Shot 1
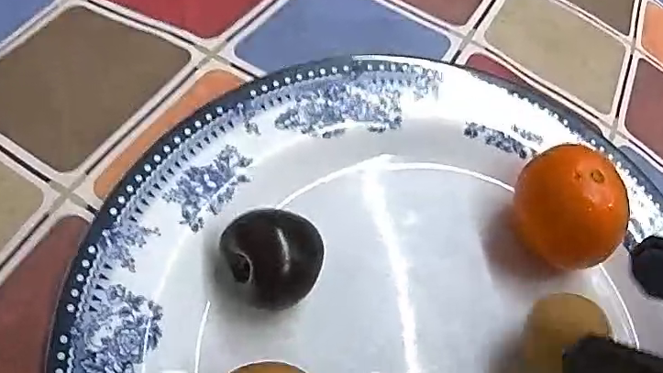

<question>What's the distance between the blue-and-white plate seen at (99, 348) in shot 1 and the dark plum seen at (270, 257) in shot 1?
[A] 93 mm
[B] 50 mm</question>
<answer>B</answer>
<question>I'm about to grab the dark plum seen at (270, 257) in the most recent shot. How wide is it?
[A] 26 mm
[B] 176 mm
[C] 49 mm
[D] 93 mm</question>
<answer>A</answer>
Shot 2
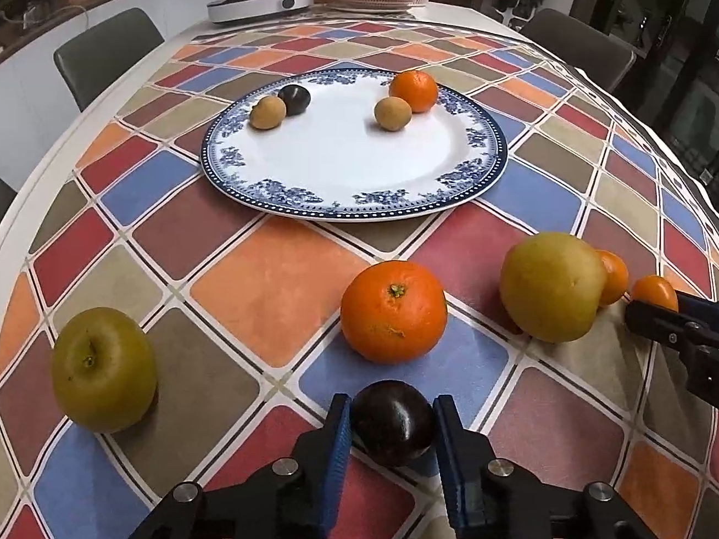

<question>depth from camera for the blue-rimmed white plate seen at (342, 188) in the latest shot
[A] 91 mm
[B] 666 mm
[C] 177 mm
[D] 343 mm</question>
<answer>C</answer>
